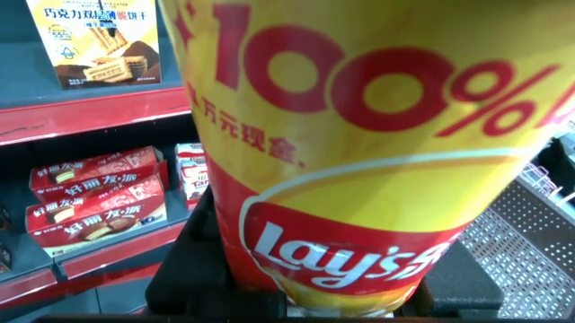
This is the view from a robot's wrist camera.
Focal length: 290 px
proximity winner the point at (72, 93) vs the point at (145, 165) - The point at (72, 93).
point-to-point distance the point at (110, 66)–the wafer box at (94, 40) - 4 cm.
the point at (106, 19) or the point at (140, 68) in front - The point at (106, 19).
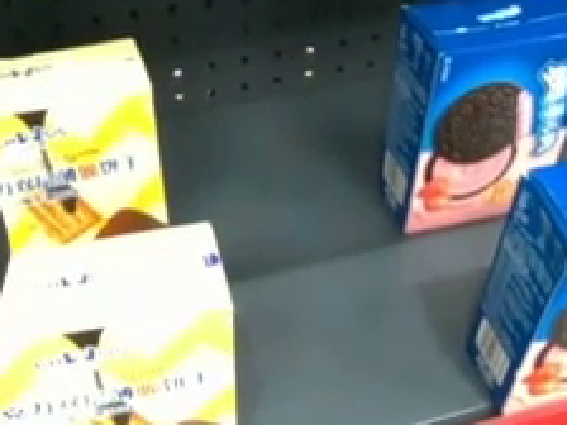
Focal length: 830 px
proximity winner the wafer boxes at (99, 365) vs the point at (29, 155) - The wafer boxes at (99, 365).
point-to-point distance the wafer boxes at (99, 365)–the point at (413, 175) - 26 cm.
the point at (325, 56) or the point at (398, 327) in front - The point at (398, 327).
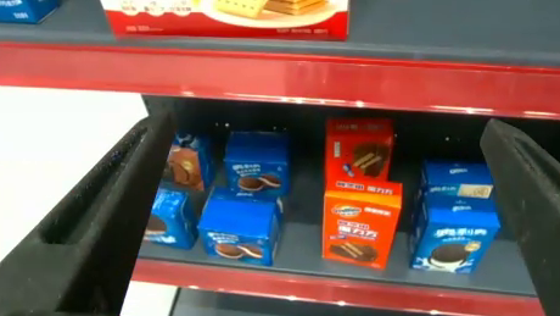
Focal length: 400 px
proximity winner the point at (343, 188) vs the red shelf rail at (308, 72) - The red shelf rail at (308, 72).
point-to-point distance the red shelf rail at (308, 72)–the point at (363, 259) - 44 cm.
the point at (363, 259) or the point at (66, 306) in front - The point at (66, 306).
